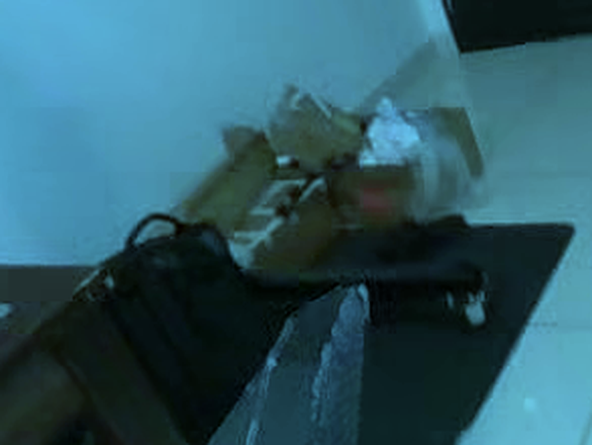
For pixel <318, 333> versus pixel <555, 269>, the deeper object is pixel <555, 269>.
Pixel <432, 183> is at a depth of 158.9 centimetres.
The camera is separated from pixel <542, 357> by 118.7 centimetres.
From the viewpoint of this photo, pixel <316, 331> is 9.5 centimetres away.
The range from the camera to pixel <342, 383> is 9.5 centimetres.
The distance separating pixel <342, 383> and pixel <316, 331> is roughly 0.7 centimetres.
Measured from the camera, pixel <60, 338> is 51.1 centimetres away.
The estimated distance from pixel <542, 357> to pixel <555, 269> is 21.1 centimetres.
